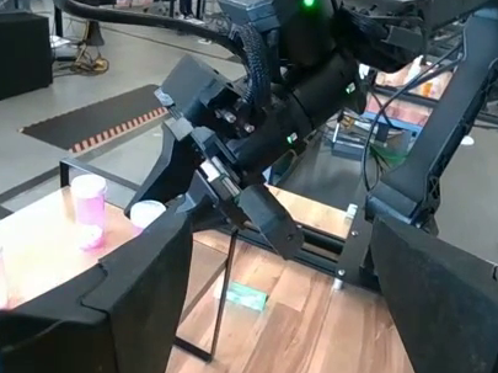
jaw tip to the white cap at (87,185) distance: 0.266 m
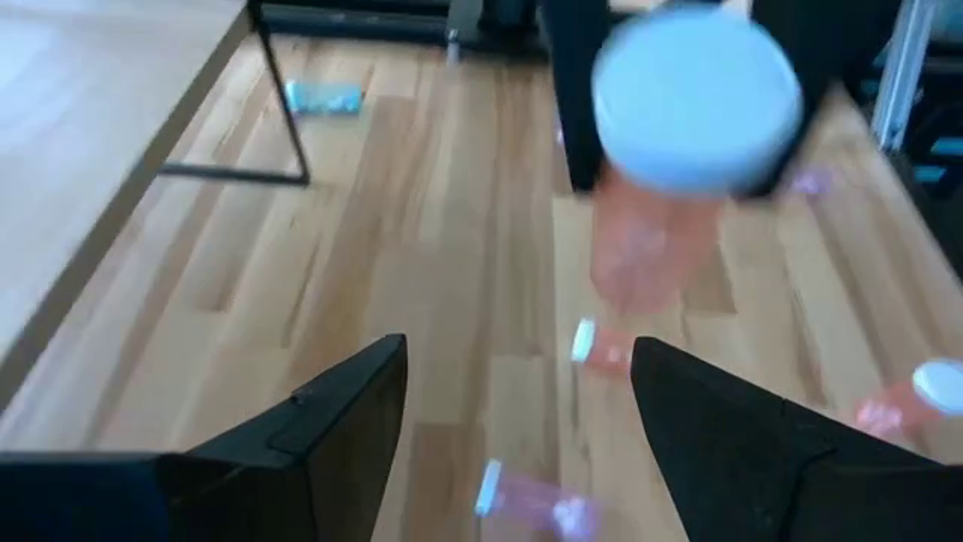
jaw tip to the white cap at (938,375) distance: 0.283 m
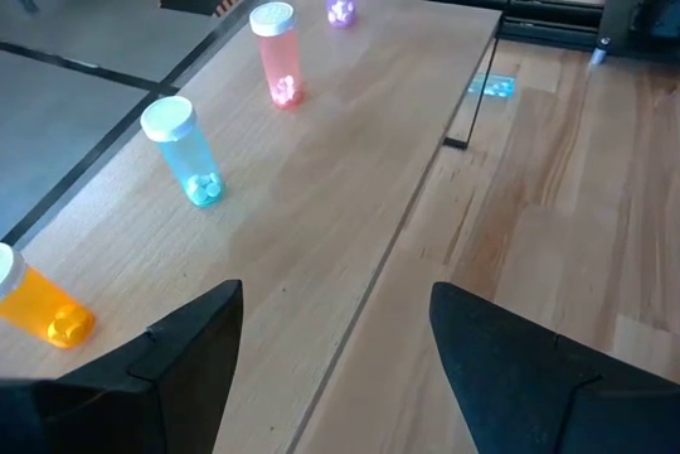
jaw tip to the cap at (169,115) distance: 0.139 m
